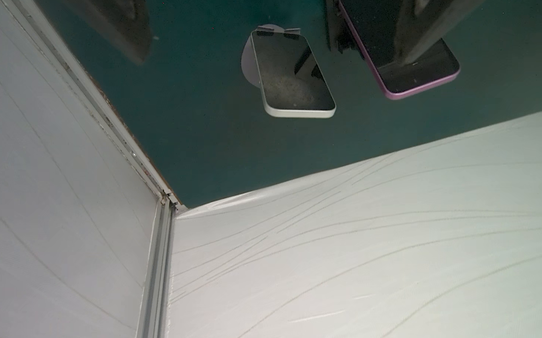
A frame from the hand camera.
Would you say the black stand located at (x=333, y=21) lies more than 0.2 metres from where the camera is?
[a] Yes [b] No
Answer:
a
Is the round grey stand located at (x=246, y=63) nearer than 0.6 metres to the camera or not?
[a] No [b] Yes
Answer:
b
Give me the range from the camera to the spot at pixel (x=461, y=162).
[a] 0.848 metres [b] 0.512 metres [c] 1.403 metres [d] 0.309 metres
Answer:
b
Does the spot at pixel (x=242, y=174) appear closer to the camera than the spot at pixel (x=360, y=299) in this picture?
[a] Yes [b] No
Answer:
b
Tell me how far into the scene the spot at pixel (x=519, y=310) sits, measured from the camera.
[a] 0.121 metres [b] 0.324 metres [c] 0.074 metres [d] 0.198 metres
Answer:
b
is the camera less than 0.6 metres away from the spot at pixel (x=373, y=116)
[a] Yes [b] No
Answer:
a
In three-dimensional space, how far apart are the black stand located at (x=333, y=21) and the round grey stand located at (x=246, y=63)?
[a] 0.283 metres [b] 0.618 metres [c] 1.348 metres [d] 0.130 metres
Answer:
d
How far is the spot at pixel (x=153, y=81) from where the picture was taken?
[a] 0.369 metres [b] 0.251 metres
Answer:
a
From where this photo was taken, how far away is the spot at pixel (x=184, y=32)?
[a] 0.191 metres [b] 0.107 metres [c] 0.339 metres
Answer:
c
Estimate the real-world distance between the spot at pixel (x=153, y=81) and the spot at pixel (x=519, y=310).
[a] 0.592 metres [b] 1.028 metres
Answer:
a
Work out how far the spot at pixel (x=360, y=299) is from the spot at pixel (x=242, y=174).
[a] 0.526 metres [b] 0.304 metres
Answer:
b
